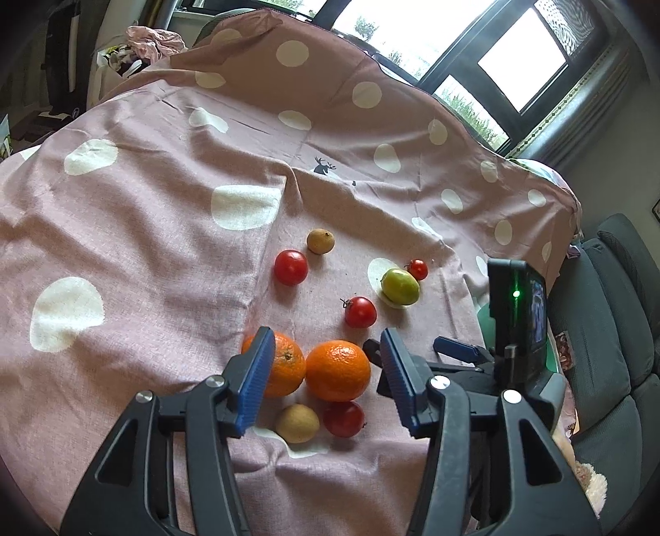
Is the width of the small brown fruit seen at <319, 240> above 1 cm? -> yep
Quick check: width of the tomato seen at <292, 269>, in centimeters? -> Maybe 2.8 cm.
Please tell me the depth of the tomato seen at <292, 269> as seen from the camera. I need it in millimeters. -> 205 mm.
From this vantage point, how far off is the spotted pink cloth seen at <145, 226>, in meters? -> Estimated at 0.160 m.
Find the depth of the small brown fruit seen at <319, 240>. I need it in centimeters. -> It's 24.2 cm away.
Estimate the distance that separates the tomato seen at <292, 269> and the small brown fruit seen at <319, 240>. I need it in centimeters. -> Straight line: 5.0 cm.
